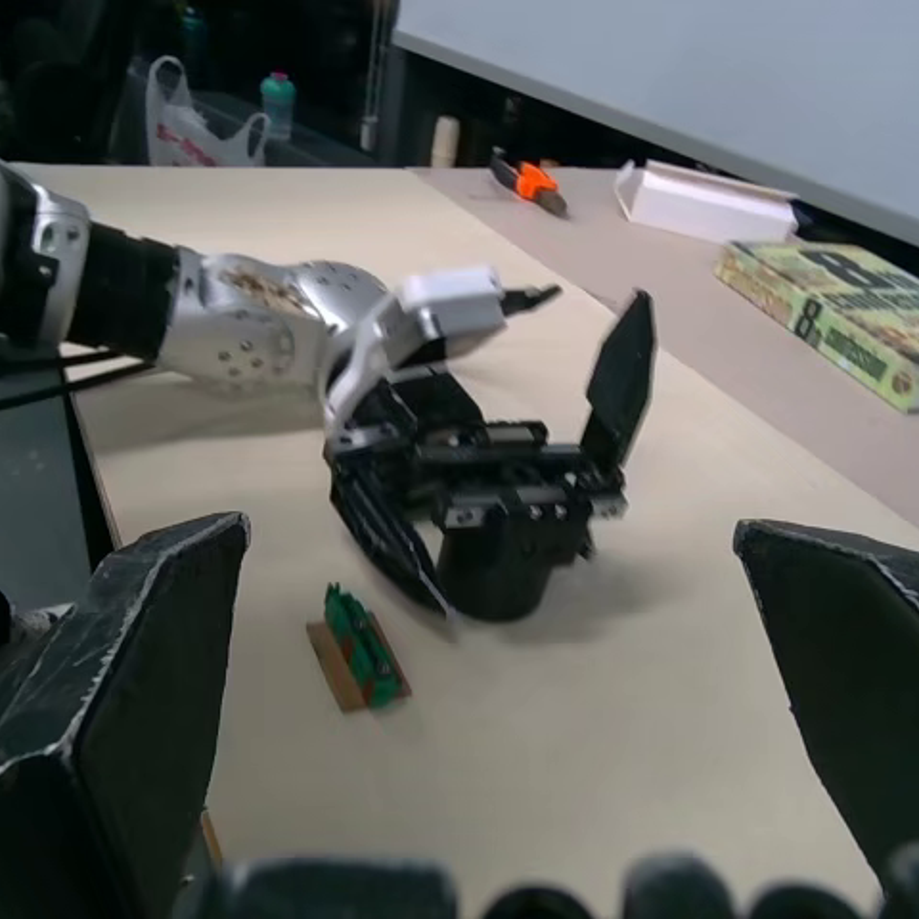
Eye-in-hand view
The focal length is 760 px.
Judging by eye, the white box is 775mm from the camera.
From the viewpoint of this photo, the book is 575mm away.
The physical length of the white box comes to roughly 193mm.
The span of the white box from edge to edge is 71mm.
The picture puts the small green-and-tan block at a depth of 265mm.
